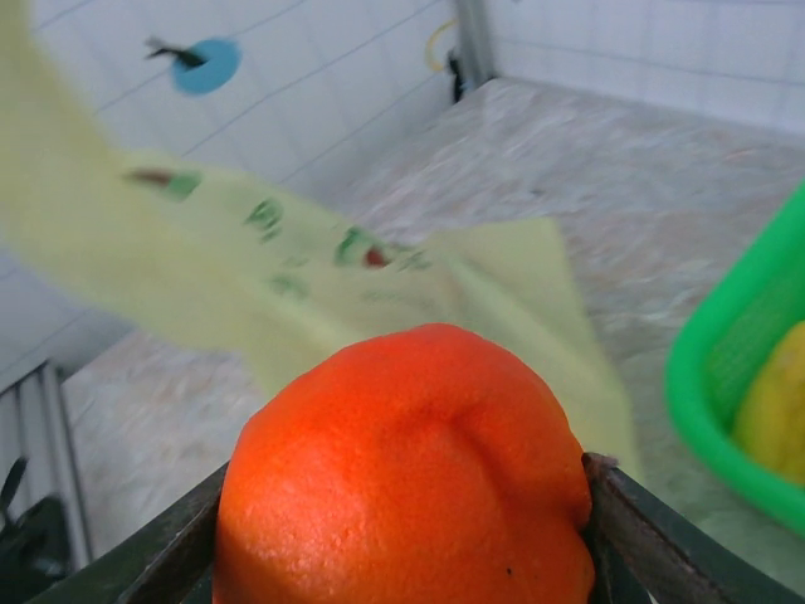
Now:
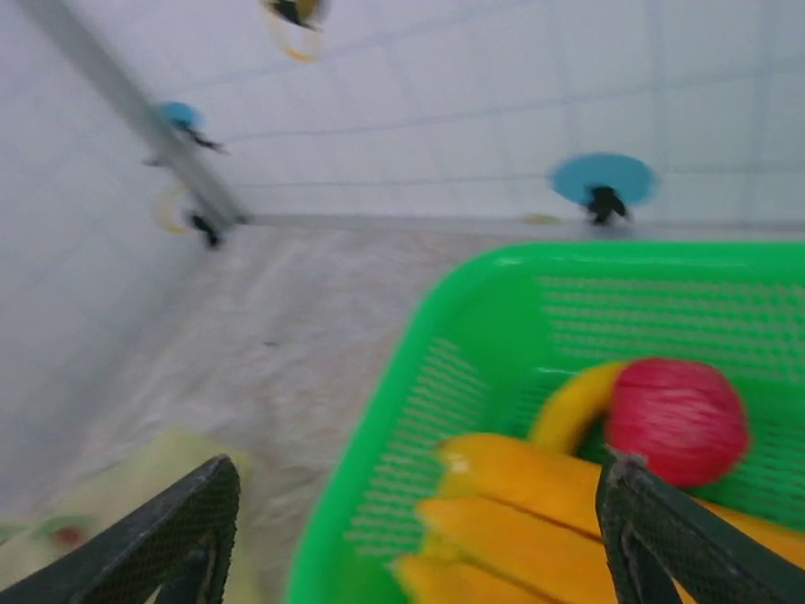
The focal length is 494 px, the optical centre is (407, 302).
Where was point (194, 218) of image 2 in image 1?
[450, 59]
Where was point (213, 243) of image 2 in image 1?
[457, 92]
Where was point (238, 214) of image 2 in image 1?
[491, 70]
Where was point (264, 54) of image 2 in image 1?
out of view
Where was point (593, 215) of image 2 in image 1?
out of view
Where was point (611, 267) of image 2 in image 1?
out of view
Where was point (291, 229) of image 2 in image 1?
[558, 95]
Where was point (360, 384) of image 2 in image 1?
[641, 249]
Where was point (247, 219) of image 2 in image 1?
[499, 77]
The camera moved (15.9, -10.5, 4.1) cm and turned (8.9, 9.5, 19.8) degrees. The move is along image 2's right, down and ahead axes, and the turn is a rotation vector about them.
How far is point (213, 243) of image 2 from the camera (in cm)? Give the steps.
In image 1: (457, 92)
Lens distortion: small
Without the rotation = (457, 92) rotated by (-8.9, -9.5, -19.8) degrees = (318, 185)
Disparity in x = 318 - 213 = 105 px
Pixels from centre = 318 - 407 = -89 px
Depth = (focal length * move right - pixels from centre * move ahead) / disparity = (494 * 15.9 - (-89) * 4.1) / 105 = (7854.6 - (-364.9)) / 105 = 8219.5 / 105 = 78.3 cm
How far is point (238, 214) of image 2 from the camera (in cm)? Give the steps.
In image 1: (491, 70)
Lens distortion: small
Without the rotation = (491, 70) rotated by (-8.9, -9.5, -19.8) degrees = (342, 157)
Disparity in x = 342 - 238 = 104 px
Pixels from centre = 342 - 407 = -65 px
Depth = (focal length * move right - pixels from centre * move ahead) / disparity = (494 * 15.9 - (-65) * 4.1) / 104 = (7854.6 - (-266.5)) / 104 = 8121.1 / 104 = 78.1 cm
